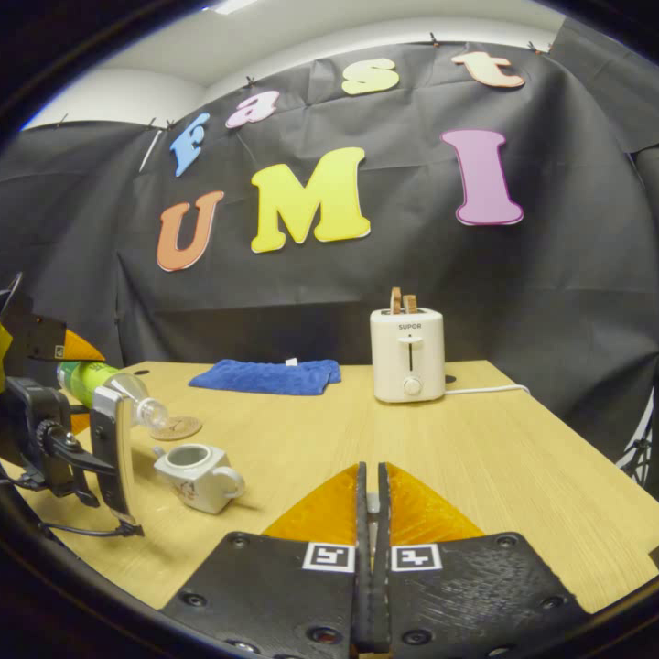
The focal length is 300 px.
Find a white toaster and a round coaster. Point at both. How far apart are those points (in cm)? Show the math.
White toaster: pixel (405, 332), depth: about 49.2 cm
Round coaster: pixel (180, 426), depth: about 39.4 cm
Difference across the image: about 39.6 cm
Depth difference = 49.2 - 39.4 = 9.8 cm
Distance = sqrt(difference across the image^2 + depth difference^2) = sqrt(39.6^2 + 9.8^2) = 40.8 cm
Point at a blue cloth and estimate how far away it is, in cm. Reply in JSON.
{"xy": [238, 376], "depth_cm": 66.1}
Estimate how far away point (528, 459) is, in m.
0.287
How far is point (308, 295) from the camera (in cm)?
79.3
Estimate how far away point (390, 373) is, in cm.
51.5
